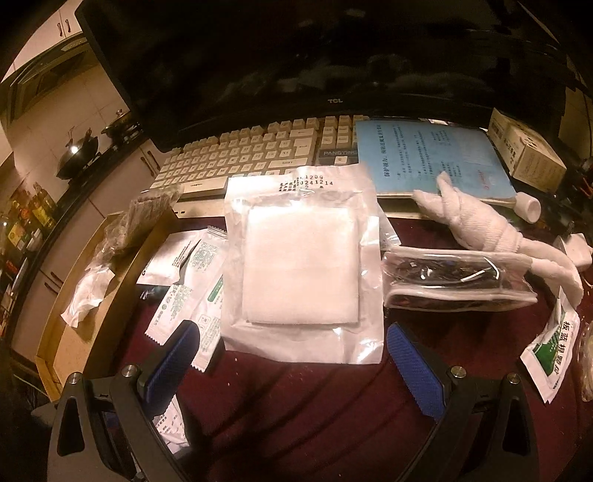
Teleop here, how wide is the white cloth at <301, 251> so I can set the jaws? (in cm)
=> 7.6
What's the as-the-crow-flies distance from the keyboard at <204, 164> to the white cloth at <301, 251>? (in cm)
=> 24.5
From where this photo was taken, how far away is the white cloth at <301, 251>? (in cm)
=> 14.7
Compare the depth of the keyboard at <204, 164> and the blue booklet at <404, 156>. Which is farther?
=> keyboard
